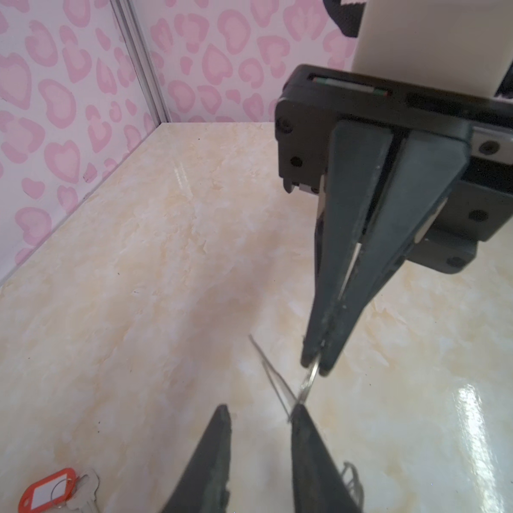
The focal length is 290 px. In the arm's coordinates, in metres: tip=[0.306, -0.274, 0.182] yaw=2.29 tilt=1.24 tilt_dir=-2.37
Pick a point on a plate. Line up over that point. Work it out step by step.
Plate: at (272, 381)
Spot straight below the gripper: (287, 498)
Offset right in the image ≈ -0.008 m
Offset up in the image ≈ 0.082 m
Image right, in the arm's axes = (cos(yaw), sin(yaw)) = (cos(2.29), sin(2.29)) = (-0.659, 0.752)
Image up, in the arm's axes = (-sin(yaw), cos(yaw)) = (-0.752, -0.659)
Move = offset right * image right + offset up * image up = -0.008 * (-0.659, 0.752) + 0.082 * (-0.752, -0.659) = (-0.056, -0.060) m
Goal = tip + move = (0.306, -0.274) + (-0.056, -0.060) = (0.250, -0.334) m
Length of the move = sqrt((-0.056)^2 + (-0.060)^2) = 0.082 m
Lined up before the move (within 0.02 m)? 0.082 >= 0.02, so no
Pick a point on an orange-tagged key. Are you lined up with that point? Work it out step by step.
Orange-tagged key: at (50, 490)
Spot straight below the gripper: (287, 498)
Offset right in the image ≈ -0.197 m
Offset up in the image ≈ 0.008 m
Image right, in the arm's axes = (cos(yaw), sin(yaw)) = (cos(2.29), sin(2.29)) = (-0.659, 0.752)
Image up, in the arm's axes = (-sin(yaw), cos(yaw)) = (-0.752, -0.659)
Move = offset right * image right + offset up * image up = -0.197 * (-0.659, 0.752) + 0.008 * (-0.752, -0.659) = (0.124, -0.153) m
Goal = tip + move = (0.306, -0.274) + (0.124, -0.153) = (0.430, -0.427) m
Length of the move = sqrt(0.124^2 + (-0.153)^2) = 0.197 m
Lined up (within 0.02 m)? 0.197 >= 0.02, so no
